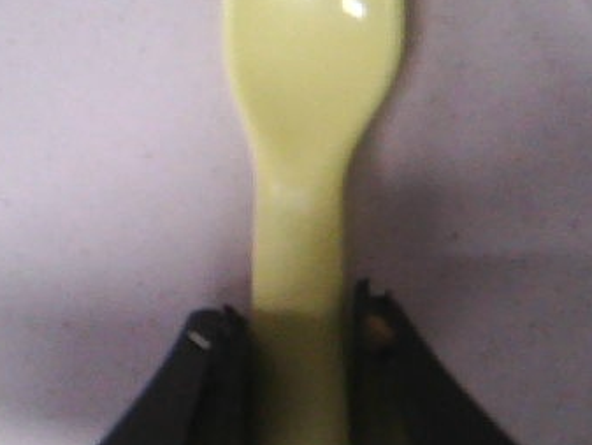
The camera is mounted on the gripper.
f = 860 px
- Does the gap between the lens and pixel (171, 171) exceed 2in? (yes/no)
- Yes
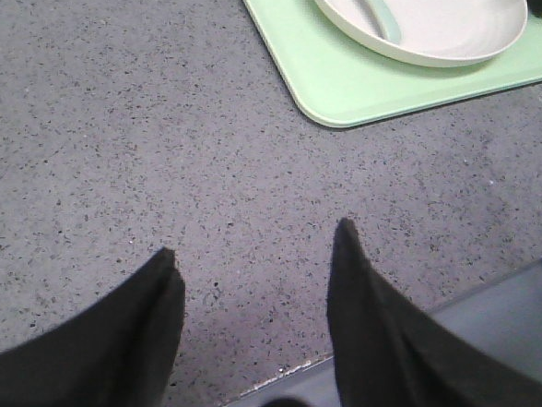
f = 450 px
- Does the gap between the lens and pixel (435, 388) exceed 1.7in? (yes/no)
- Yes
